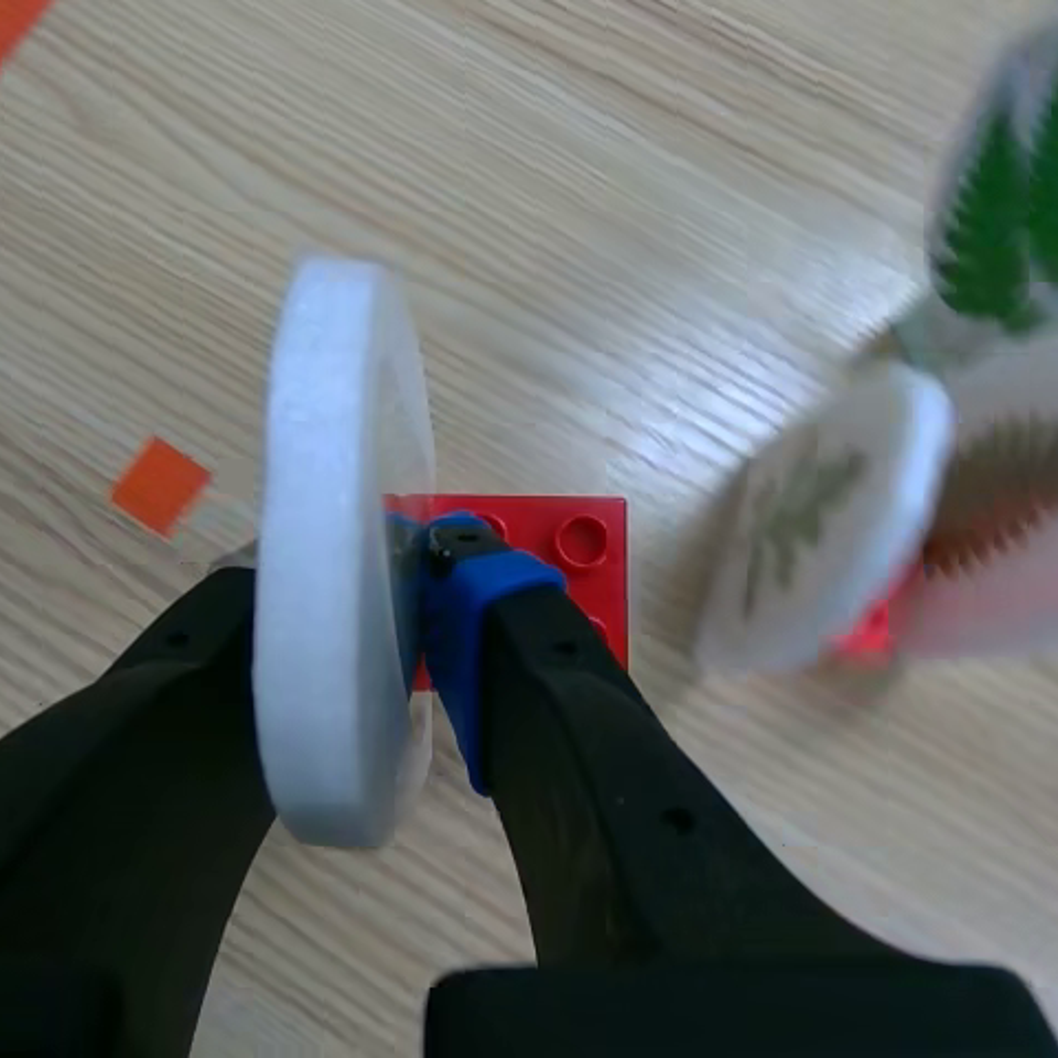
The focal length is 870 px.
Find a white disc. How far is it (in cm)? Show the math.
Position in the image: (349, 446)
Opposite edges: (339, 845), (348, 261)
Size in pixels = √((348 - 339)² + (845 - 261)²) = 584 px
Real size ≈ 6.0 cm
Distance = focal length · real size / size in pixels = 870 · 6.0 / 584 = 8.9 cm
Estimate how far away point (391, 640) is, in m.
0.10
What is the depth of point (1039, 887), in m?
0.20
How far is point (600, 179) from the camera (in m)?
0.23
